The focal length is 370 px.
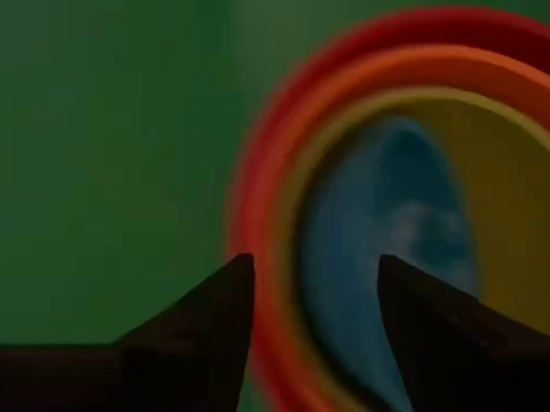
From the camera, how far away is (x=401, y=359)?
8.7 cm

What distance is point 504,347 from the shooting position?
0.06 metres

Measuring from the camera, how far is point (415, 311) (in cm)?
7.9

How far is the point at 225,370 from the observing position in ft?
0.24

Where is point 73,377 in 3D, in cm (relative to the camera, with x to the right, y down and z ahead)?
(-1.9, 1.6, 3.5)

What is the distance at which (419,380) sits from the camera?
0.08 m

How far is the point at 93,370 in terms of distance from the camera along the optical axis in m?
0.04

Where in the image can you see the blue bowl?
(391, 230)

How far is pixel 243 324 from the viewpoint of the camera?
0.09m

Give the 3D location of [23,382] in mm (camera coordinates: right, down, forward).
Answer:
(-24, 17, 35)

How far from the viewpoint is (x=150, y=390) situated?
1.67 inches
